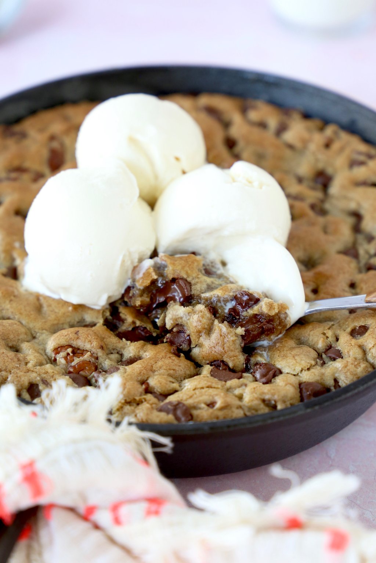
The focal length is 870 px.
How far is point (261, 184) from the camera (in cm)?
34.3
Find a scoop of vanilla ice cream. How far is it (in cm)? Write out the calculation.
Position in the image: (234, 228)
Opposite edges: (174, 180), (304, 292)
Apparent span = √((304 − 174)² + (292 − 180)²) = 172 px
Actual span ≈ 6.6 cm
Distance from the camera = focal length × actual span ÷ apparent span = 870 × 6.6 ÷ 172 = 33.4 cm
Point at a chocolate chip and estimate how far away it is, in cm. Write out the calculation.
Position in the image: (171, 292)
Opposite edges: (150, 300), (190, 285)
Apparent span = √((190 − 150)² + (300 − 285)²) = 43 px
Actual span ≈ 1.6 cm
Distance from the camera = focal length × actual span ÷ apparent span = 870 × 1.6 ÷ 43 = 32.4 cm
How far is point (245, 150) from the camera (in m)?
0.41
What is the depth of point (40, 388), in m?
0.30
